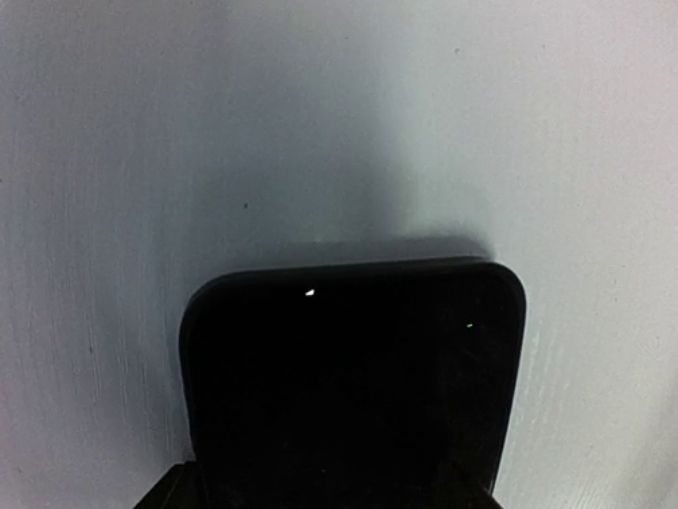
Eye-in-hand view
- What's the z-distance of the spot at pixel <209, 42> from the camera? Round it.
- 3 inches from the camera.
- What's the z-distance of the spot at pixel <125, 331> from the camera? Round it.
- 3 inches from the camera.
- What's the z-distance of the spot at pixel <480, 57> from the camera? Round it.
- 4 inches from the camera.
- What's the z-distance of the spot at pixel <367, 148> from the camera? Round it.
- 3 inches from the camera.
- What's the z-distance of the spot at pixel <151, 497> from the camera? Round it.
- 3 inches from the camera.
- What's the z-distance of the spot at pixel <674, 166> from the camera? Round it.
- 4 inches from the camera.
